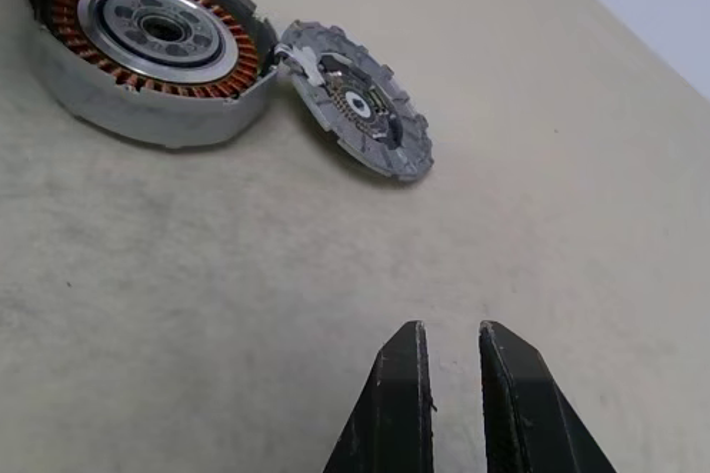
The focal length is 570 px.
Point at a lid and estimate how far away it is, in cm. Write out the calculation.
Location: (352, 93)
Edge pixels: (287, 29), (428, 169)
Size in the image = √((428 − 287)² + (169 − 29)²) = 199 px
Physical size ≈ 8.4 cm
Distance = focal length × physical size / size in the image = 570 × 8.4 / 199 = 24.1 cm
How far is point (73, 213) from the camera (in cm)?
16.7
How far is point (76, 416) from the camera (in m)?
0.135
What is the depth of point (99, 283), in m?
0.157
